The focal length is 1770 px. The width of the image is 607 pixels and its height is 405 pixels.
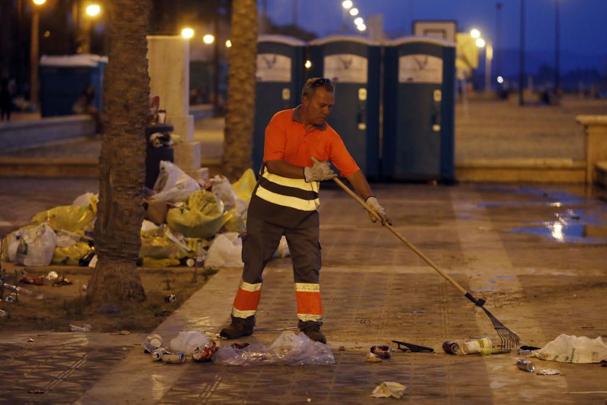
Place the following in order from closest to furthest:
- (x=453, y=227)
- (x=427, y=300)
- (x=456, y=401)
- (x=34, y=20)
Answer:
(x=456, y=401) → (x=427, y=300) → (x=453, y=227) → (x=34, y=20)

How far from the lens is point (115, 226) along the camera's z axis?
13.7 m

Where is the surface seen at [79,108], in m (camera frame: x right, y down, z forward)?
(-7.08, -2.98, 55.87)

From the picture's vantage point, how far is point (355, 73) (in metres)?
29.4

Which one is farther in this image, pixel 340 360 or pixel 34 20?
pixel 34 20

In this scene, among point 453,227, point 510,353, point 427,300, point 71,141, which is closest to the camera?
point 510,353

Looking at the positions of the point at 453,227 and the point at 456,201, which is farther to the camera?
the point at 456,201

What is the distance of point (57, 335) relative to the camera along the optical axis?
11.7m

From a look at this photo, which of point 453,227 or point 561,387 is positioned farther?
point 453,227

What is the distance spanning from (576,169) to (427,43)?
11.7 feet

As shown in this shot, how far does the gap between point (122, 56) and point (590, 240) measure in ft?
25.2

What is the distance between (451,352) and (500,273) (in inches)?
207

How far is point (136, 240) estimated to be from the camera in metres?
13.9

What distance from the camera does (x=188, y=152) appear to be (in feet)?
83.8

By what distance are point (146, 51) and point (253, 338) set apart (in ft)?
10.3

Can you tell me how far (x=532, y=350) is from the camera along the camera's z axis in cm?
1102

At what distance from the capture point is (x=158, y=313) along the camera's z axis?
13.5 metres

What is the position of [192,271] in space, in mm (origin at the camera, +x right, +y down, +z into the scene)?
(-1024, 640, 16327)

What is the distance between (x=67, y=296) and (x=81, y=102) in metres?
41.5

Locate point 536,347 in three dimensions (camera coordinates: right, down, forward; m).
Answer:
(1.49, 0.92, 11.30)

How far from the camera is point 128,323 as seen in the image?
13.0 metres

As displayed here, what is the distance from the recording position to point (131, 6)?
44.5 ft

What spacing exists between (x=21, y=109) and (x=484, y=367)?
211 feet
